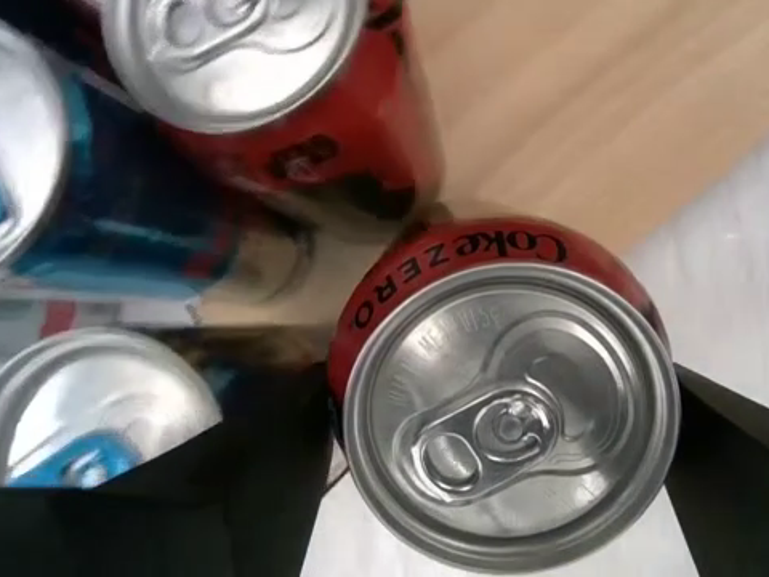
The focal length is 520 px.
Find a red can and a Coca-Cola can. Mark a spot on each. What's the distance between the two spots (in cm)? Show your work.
Red can: pixel (284, 80), depth ≈ 10.0 cm
Coca-Cola can: pixel (503, 382), depth ≈ 8.1 cm
Gap in the image plane ≈ 6.8 cm
Depth gap = 10.0 − 8.1 = 1.9 cm
Total distance = √(gap in the image plane² + depth gap²) = √(6.8² + 1.9²) = 7.1 cm
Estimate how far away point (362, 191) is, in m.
0.143
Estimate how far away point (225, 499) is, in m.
0.062
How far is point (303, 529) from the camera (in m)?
0.089
